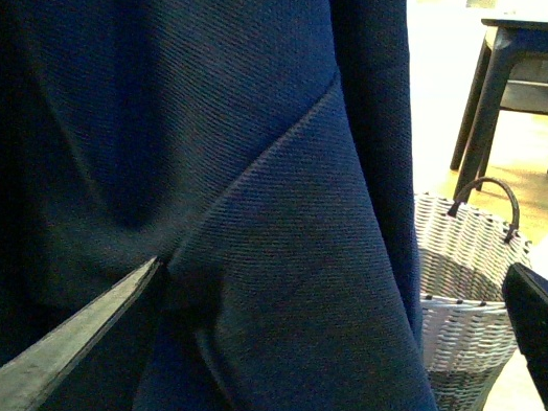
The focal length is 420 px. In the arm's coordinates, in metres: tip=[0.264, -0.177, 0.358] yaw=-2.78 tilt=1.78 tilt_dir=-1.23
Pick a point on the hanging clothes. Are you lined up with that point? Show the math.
Hanging clothes: at (219, 149)
Where the gripper would land if lowered straight down: (332, 271)
Gap right in the picture ≈ -0.022 m
Gap up in the picture ≈ -0.012 m, after correcting for the viewing angle (in raw pixels, the point is above the landing spot)
Picture right, in the arm's axes = (cos(yaw), sin(yaw)) = (cos(-2.78), sin(-2.78)) = (-0.935, -0.354)
Picture up, in the arm's axes = (-sin(yaw), cos(yaw)) = (0.354, -0.935)
Move = gap right · picture right + gap up · picture up = -0.022 · (-0.935, -0.354) + (-0.012) · (0.354, -0.935) = (0.016, 0.019) m
New position = tip + move = (0.264, -0.177) + (0.016, 0.019) = (0.280, -0.158) m
Distance to move = √(0.016² + 0.019²) = 0.025 m
Lined up (within 0.02 m)? 0.025 ≥ 0.02, so no
